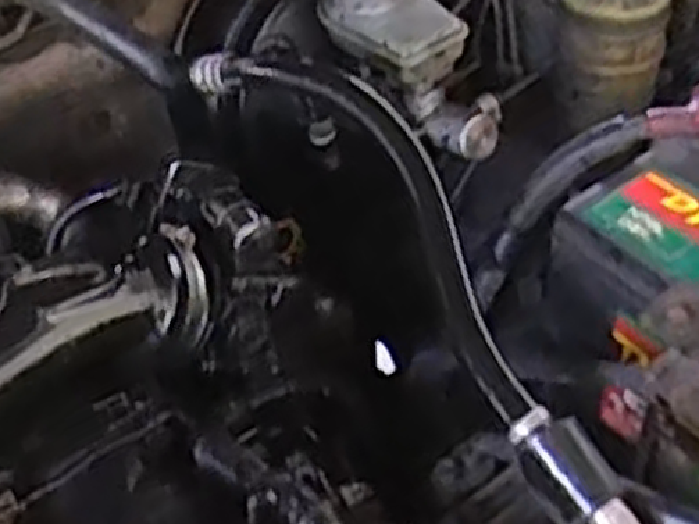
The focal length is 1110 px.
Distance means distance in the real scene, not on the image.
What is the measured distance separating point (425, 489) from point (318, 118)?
0.943ft

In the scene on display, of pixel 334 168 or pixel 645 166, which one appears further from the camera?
pixel 334 168

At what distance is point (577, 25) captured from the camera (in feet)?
2.548

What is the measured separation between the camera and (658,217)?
0.646 meters

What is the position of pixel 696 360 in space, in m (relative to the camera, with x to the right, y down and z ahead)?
(0.195, 0.055, 0.626)

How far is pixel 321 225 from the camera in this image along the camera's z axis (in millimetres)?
860

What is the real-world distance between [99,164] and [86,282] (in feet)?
0.982

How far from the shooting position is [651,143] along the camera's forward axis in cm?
70.6

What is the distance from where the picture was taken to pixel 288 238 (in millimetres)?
851

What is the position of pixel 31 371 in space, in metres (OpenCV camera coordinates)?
(-0.182, 0.063, 0.631)

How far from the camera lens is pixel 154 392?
65.8cm

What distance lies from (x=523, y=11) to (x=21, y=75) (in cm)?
39.6

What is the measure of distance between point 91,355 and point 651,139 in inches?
14.37

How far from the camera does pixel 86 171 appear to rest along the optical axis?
0.921 metres

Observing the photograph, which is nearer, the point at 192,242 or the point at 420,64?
the point at 192,242

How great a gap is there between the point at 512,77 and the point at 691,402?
13.33 inches

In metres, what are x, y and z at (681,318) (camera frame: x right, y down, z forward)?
(0.187, 0.032, 0.628)

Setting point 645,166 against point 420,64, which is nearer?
point 645,166

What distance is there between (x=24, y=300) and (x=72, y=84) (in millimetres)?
310

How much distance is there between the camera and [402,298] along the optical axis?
83.8 centimetres

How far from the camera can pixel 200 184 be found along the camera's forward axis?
72.8cm
